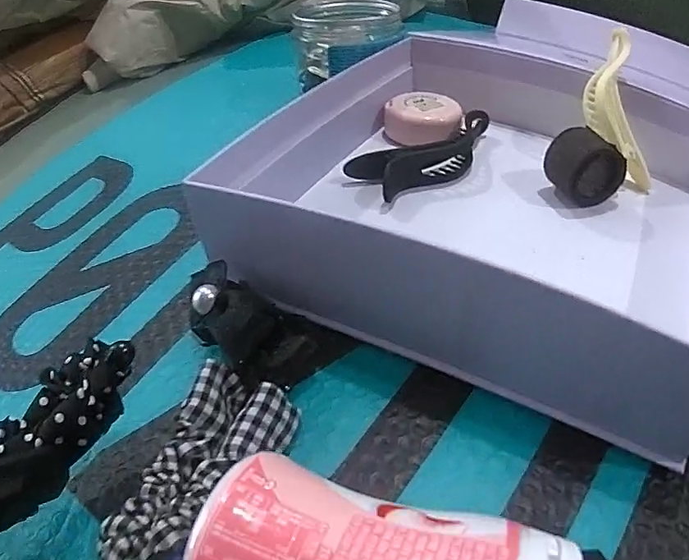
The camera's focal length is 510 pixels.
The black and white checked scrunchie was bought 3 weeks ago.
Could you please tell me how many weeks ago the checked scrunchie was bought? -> The checked scrunchie was bought 3 weeks ago.
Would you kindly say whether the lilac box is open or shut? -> The lilac box is open.
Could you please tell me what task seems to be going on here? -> Sorting hair accessories and small items
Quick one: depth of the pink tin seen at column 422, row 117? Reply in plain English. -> Maybe 297 mm.
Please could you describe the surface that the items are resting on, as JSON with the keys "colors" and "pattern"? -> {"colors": ["teal", "dark grey"], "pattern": "large letters and stripes"}
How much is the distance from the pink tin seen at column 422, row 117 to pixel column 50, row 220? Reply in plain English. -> About 240 mm, straight-line.
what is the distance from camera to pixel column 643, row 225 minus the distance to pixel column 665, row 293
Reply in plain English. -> The gap is 40 mm.
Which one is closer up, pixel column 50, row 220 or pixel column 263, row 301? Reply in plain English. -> Pixel column 263, row 301 is nearer.
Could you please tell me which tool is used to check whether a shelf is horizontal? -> A spirit level
